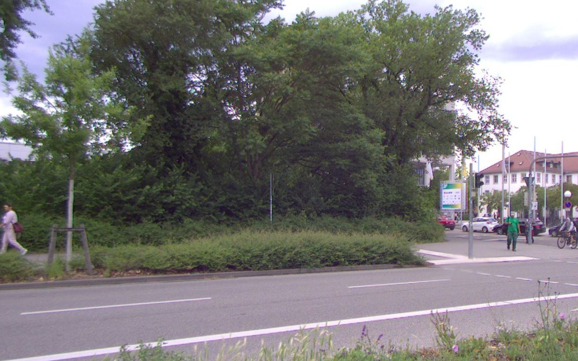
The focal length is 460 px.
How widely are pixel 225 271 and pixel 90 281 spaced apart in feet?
10.1

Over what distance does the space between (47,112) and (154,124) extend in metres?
7.93

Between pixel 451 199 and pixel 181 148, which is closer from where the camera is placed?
pixel 181 148

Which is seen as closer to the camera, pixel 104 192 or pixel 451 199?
pixel 104 192

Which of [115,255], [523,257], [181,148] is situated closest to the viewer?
[115,255]

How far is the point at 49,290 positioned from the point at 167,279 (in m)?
2.38

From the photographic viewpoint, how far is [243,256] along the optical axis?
12.5m

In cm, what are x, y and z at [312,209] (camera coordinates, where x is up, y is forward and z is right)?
(-132, 2158, 110)

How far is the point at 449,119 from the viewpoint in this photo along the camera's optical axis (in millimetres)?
36349

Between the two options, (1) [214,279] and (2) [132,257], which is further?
(2) [132,257]

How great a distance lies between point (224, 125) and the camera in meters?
18.8

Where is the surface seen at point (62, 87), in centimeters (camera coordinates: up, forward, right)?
(219, 1225, -552)

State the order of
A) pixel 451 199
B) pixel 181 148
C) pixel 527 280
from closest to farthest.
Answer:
pixel 527 280 → pixel 181 148 → pixel 451 199

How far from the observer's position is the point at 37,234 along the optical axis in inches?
647

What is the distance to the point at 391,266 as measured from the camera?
13.4 metres

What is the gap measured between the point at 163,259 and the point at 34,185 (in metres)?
8.09

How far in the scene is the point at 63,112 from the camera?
1112cm

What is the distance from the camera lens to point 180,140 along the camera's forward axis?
21106 mm

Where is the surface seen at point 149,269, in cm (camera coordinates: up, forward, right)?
(-212, 1181, -341)

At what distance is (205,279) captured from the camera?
10876 mm

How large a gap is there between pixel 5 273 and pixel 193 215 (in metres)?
9.52

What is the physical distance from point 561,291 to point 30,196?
17.6 m

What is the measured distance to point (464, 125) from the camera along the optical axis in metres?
33.1
